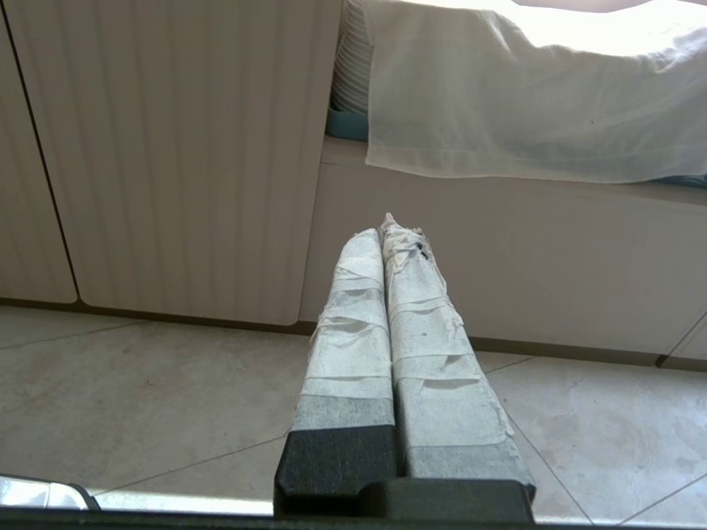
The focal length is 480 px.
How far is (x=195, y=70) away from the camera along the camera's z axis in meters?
0.626

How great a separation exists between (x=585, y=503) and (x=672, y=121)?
65.5cm

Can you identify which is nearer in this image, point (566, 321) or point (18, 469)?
point (18, 469)

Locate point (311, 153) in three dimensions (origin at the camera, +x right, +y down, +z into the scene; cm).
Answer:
(-6.4, -16.6, 71.0)

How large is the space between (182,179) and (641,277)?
0.854 metres

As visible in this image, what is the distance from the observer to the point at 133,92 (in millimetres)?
643

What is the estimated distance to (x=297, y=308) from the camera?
36.27 inches

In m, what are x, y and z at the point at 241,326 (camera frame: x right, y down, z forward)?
(-0.234, 0.128, 0.980)

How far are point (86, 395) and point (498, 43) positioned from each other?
2.902ft

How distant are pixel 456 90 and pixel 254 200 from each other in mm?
358

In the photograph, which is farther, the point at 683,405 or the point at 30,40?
the point at 683,405

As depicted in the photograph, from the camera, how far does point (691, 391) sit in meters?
1.050

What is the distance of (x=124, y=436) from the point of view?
0.763 meters

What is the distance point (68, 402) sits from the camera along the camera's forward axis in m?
0.792

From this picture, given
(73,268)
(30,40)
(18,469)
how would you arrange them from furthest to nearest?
1. (73,268)
2. (18,469)
3. (30,40)

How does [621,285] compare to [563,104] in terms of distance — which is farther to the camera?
[621,285]

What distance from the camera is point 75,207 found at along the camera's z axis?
0.759m

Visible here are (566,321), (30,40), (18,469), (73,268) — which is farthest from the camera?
(566,321)

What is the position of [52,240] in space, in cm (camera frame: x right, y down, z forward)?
(-51.7, -4.2, 79.8)

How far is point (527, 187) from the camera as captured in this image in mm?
785

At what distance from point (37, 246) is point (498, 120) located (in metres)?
0.806

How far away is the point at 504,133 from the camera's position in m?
0.771

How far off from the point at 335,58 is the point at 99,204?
0.440m
